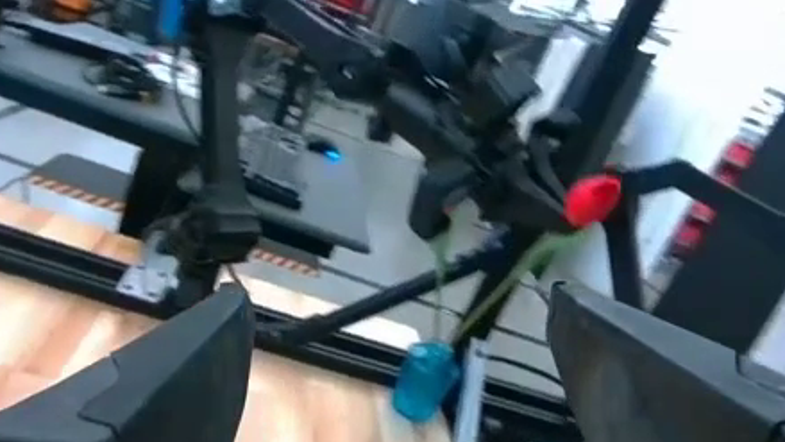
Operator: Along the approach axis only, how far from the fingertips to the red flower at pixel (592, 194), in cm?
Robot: 30.6 cm ahead.
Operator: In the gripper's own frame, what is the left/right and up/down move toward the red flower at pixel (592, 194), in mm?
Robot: Move 164 mm to the right and 81 mm down.
